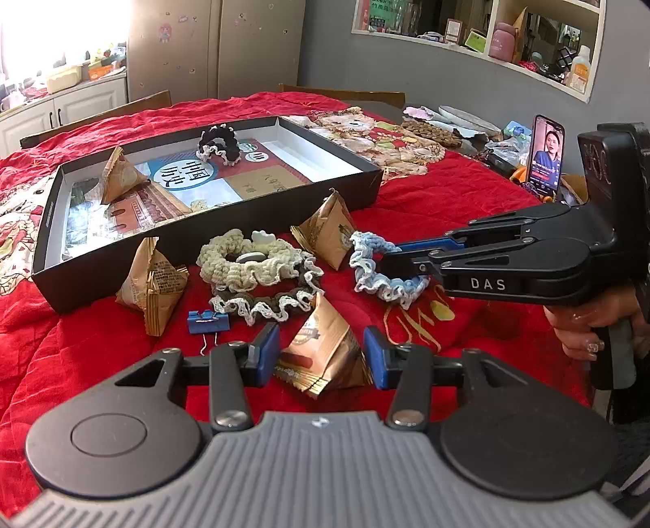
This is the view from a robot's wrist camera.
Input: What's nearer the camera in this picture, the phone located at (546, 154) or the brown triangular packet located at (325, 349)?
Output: The brown triangular packet, I think.
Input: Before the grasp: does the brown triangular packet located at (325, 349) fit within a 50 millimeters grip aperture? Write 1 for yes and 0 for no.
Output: 1
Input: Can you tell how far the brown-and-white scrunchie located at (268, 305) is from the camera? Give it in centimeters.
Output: It's 17.9 centimeters away.
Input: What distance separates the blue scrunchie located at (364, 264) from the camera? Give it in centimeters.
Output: 20.2 centimeters.
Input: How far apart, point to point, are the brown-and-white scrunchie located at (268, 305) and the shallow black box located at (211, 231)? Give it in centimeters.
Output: roughly 7.4 centimeters
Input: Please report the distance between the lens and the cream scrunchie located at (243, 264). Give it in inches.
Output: Depth: 7.4 inches.
